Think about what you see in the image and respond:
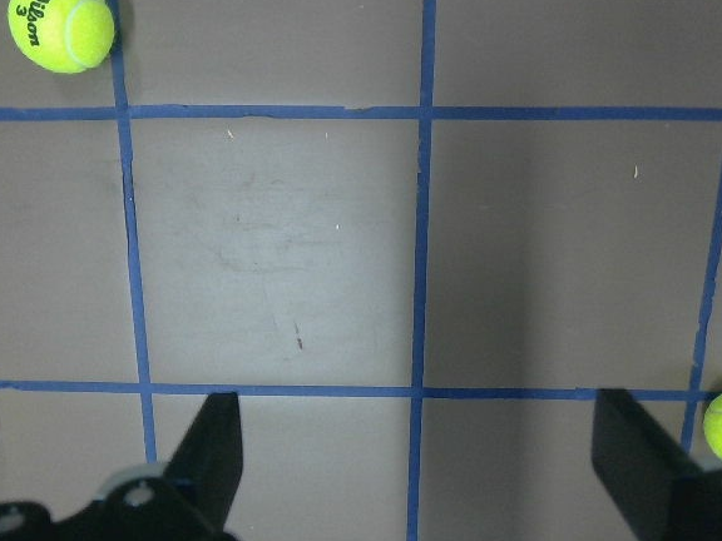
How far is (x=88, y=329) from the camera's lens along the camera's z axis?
51.2 cm

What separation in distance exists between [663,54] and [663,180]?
9.7 centimetres

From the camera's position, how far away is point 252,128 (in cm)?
46.3

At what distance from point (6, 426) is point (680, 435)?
1.981 feet

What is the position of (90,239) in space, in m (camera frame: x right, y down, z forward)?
(-0.224, -0.026, 0.491)

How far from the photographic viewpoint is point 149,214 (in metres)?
0.48

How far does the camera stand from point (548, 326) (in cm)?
49.5

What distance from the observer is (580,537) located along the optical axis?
0.55 metres

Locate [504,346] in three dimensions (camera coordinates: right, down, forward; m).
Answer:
(0.123, 0.065, 0.501)

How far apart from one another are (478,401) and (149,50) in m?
0.39

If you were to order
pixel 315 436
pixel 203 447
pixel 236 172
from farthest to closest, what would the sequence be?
pixel 315 436, pixel 236 172, pixel 203 447

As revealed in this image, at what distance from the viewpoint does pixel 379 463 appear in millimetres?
533

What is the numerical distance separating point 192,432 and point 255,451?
43.5 cm

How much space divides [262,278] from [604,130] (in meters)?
0.30

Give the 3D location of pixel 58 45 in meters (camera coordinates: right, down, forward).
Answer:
(-0.206, -0.153, 0.400)

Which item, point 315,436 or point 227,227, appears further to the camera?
point 315,436

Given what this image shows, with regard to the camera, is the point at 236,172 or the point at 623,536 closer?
the point at 236,172

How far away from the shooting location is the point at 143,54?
452 millimetres

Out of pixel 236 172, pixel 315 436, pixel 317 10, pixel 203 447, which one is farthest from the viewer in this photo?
pixel 315 436

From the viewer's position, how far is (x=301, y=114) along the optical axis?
0.46m

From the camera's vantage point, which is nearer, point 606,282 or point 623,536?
point 606,282

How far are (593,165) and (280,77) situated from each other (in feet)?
0.84

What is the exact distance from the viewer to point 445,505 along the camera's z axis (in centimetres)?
54.2
